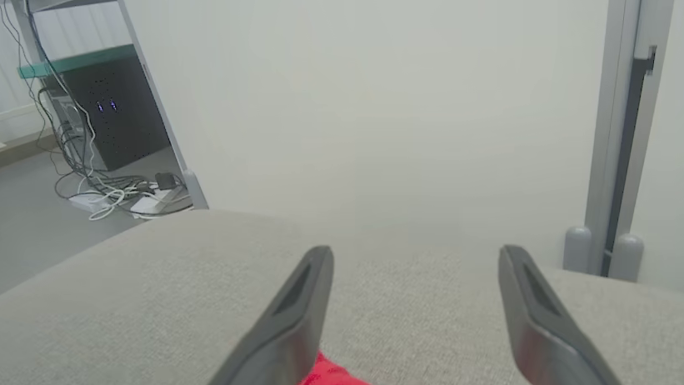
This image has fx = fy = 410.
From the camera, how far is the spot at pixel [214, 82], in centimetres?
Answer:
Depth: 91.8 cm.
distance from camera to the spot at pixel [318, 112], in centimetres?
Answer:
Estimated at 78.6 cm.
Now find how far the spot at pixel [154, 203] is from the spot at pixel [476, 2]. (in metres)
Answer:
1.338 m
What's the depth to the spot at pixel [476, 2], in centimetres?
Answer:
Maybe 54.0 cm.
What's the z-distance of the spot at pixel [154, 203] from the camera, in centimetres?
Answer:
It's 155.4 cm away.
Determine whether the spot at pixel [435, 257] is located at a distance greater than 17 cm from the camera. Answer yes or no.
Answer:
yes
